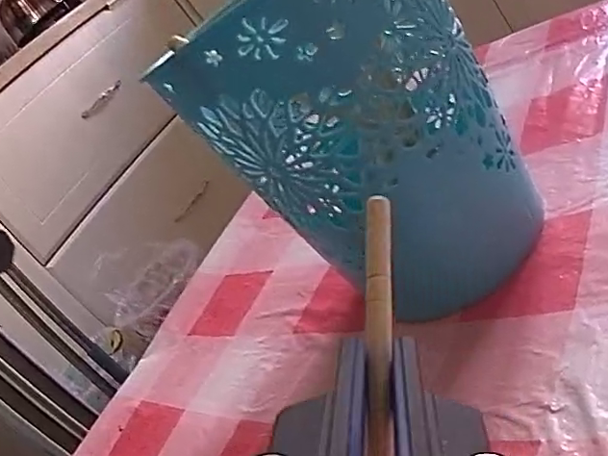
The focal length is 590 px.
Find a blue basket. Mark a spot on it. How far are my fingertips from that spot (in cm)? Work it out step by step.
Where the fingertips would meet: pixel (384, 375), depth ≈ 12.9 cm
Blue basket: pixel (340, 86), depth ≈ 19.3 cm
Forward = object depth - fingertip depth = 19.3 - 12.9 = 6.4 cm
Right of the fingertips ≈ -1.4 cm
Down from the fingertips ≈ -7.8 cm
Straight-line distance = √(forward² + right² + down²) = √(6.4² + (-1.4)² + (-7.8)²) = 10.2 cm
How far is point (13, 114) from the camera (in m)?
1.056
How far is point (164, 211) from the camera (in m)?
1.311
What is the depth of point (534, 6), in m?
1.162
